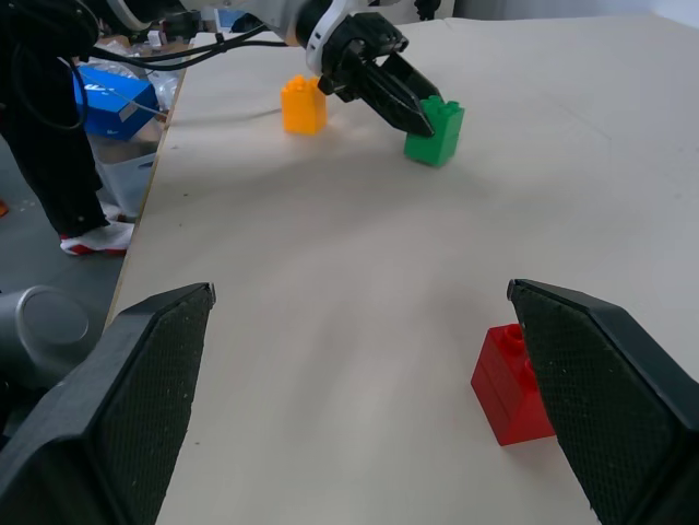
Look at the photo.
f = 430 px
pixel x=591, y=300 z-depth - 0.079 meters.
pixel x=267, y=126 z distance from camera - 0.389 meters.
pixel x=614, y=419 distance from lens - 0.067 meters.
